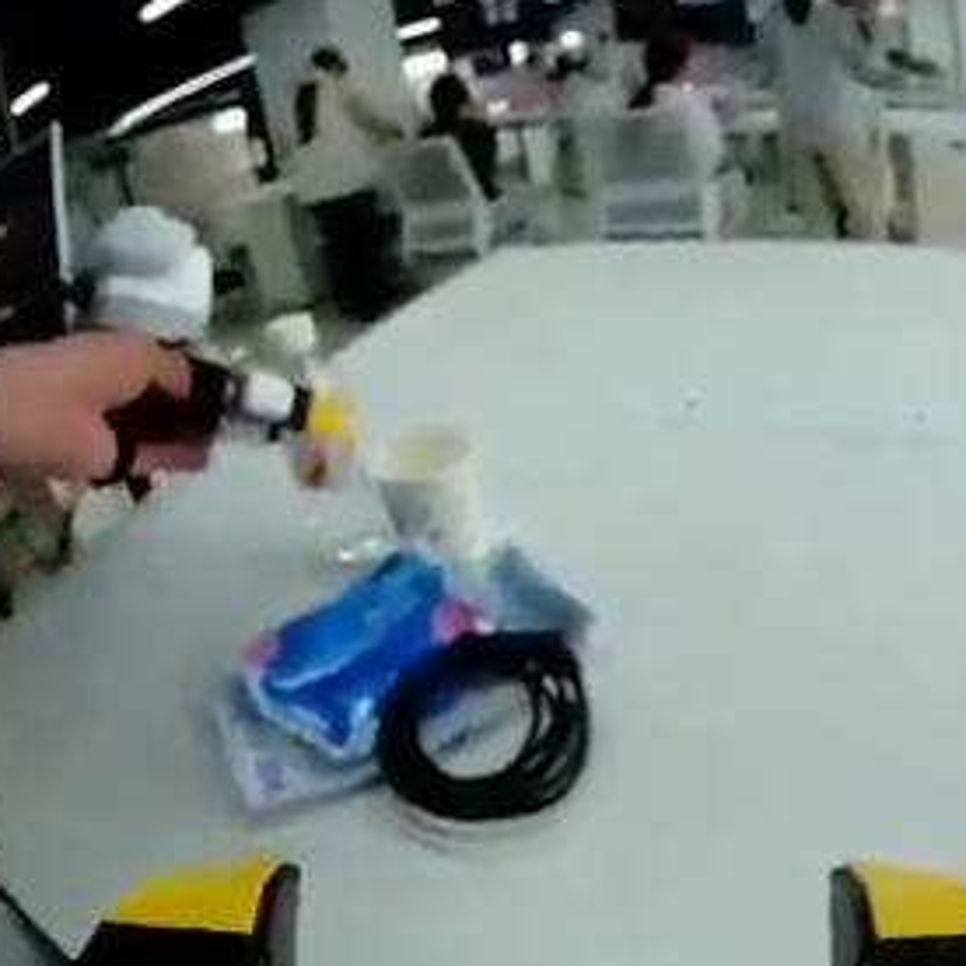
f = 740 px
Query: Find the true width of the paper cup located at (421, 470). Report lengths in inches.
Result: It's about 2 inches across.
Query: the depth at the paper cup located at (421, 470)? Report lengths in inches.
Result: 19 inches.
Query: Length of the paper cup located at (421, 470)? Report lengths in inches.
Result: I'd put the paper cup located at (421, 470) at 3 inches.
